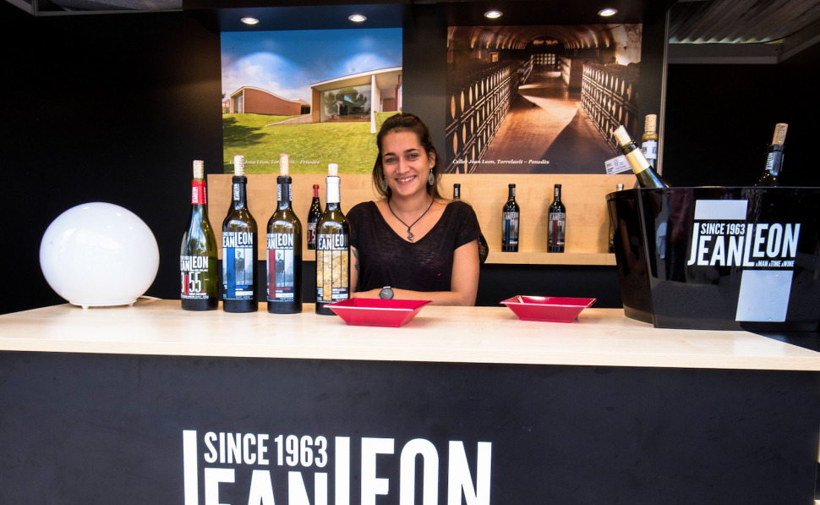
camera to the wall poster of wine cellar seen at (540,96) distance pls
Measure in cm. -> 260.4cm
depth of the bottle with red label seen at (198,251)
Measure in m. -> 1.245m
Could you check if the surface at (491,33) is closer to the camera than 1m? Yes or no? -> No
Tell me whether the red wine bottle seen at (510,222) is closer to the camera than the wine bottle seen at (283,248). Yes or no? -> No
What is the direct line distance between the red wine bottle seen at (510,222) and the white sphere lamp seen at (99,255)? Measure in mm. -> 1585mm
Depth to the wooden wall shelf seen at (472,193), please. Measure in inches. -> 96.7in
